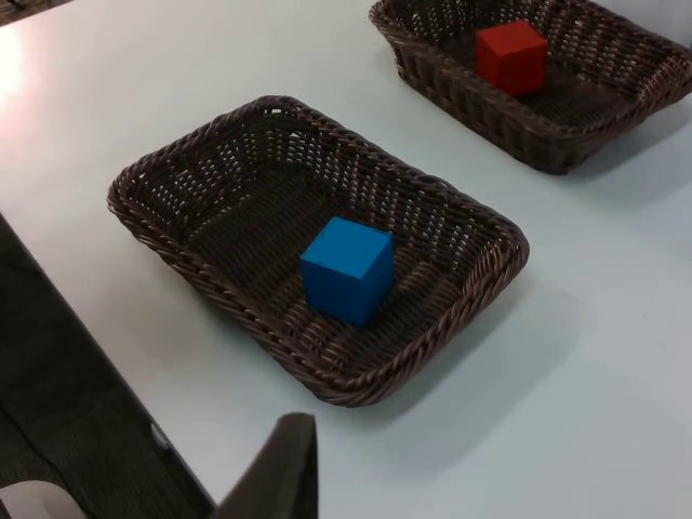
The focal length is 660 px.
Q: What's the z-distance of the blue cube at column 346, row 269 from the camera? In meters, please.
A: 0.443 m
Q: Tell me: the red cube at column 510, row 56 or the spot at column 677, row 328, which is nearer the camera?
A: the spot at column 677, row 328
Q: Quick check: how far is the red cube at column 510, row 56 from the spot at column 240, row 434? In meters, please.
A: 0.419 m
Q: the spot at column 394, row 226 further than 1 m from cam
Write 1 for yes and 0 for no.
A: 0
